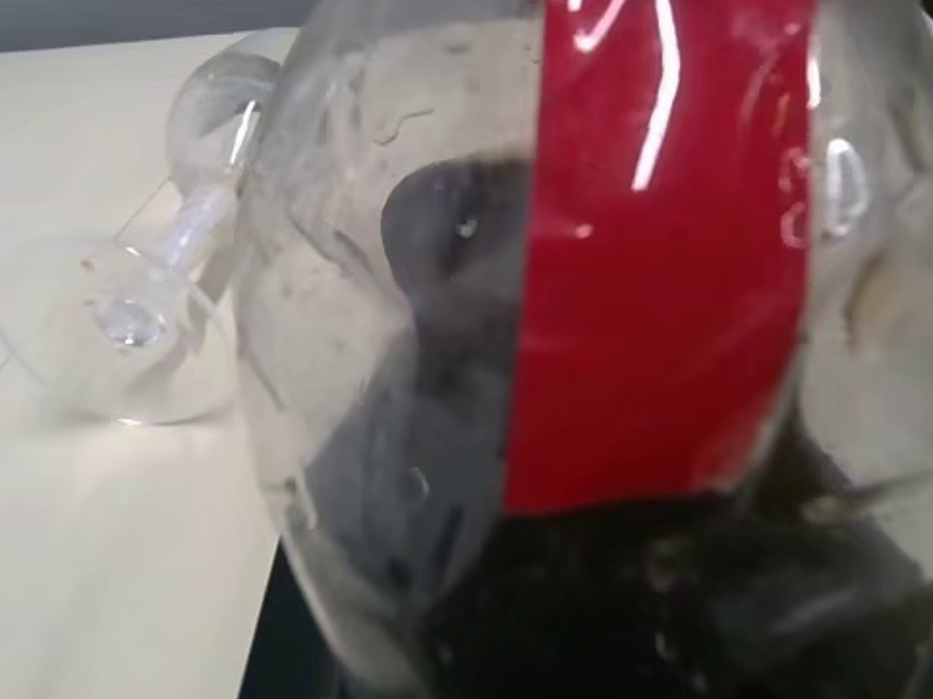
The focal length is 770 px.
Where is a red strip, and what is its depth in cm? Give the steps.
Pixel: (667, 240)
Edge pixels: (539, 139), (804, 160)
Span in pixels = √((804 − 539)² + (160 − 139)²) = 266 px
Real span ≈ 2.0 cm
Depth = focal length × real span ÷ span in pixels = 770 × 2.0 ÷ 266 = 5.8 cm
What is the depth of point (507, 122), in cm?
8.5
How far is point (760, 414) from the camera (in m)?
0.061
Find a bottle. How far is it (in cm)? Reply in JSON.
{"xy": [624, 309], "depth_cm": 5.7}
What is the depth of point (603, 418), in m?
0.059
